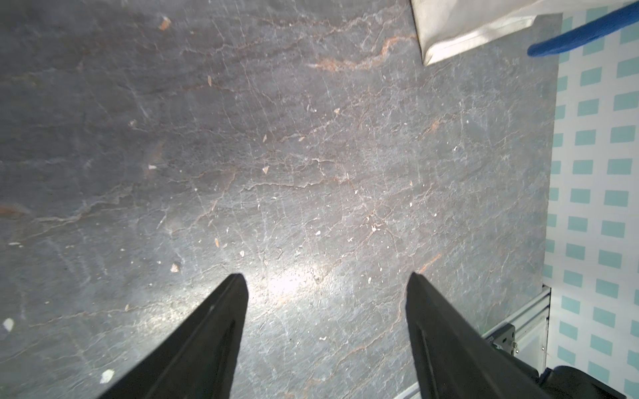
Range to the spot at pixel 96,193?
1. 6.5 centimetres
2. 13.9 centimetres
2
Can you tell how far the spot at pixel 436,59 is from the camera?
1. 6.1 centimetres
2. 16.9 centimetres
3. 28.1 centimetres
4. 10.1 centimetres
3
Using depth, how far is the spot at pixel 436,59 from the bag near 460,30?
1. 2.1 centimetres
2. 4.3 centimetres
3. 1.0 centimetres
2
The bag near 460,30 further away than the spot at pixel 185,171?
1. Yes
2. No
1
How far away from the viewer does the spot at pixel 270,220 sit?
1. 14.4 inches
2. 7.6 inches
2
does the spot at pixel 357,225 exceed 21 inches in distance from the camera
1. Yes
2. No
2
